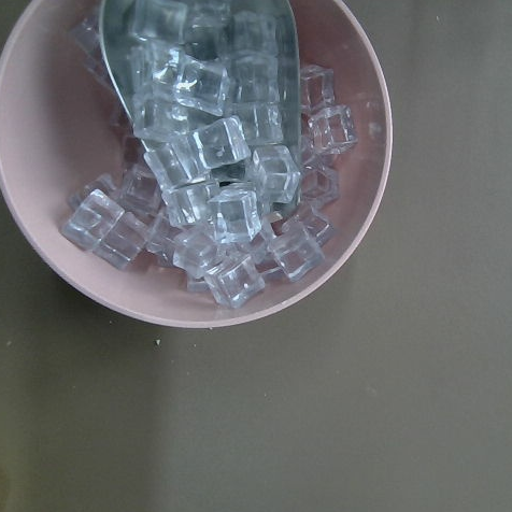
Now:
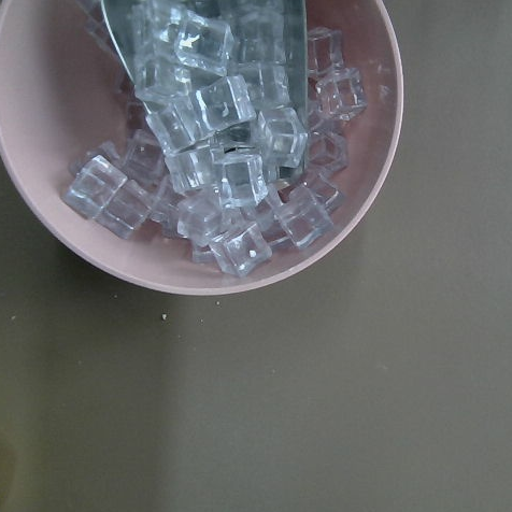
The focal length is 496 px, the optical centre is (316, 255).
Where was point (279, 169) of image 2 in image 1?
[272, 204]
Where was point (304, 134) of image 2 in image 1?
[297, 173]
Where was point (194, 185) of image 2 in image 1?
[190, 220]
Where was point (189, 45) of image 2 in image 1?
[187, 88]
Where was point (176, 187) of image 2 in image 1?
[173, 221]
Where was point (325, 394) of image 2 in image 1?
[316, 418]
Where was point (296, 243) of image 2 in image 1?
[288, 275]
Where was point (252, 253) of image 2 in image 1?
[245, 285]
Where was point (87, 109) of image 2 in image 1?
[85, 141]
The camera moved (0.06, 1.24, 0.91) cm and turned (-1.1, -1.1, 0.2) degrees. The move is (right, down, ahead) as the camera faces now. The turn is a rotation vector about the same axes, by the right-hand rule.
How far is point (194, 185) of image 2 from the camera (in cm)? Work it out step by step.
Match in image 1: (190, 220)
Lens distortion: small
Without the rotation = (190, 220) rotated by (1.1, 1.1, -0.2) degrees = (200, 211)
Parallax in y = 211 − 185 = 26 px
Pixels from centre = 211 − 255 = -44 px
Depth = (focal length × move down − pixels from centre × move ahead) / parallax = (496 × 1.24 − (-44) × 0.91) / 26 = (615.04 − (-40.04)) / 26 = 655.08 / 26 = 25.2 cm
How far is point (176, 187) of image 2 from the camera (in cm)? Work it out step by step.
Match in image 1: (173, 221)
Lens distortion: small
Without the rotation = (173, 221) rotated by (1.1, 1.1, -0.2) degrees = (183, 212)
Parallax in y = 212 − 187 = 25 px
Pixels from centre = 212 − 255 = -43 px
Depth = (focal length × move down − pixels from centre × move ahead) / parallax = (496 × 1.24 − (-43) × 0.91) / 25 = (615.04 − (-39.13)) / 25 = 654.17 / 25 = 26.2 cm
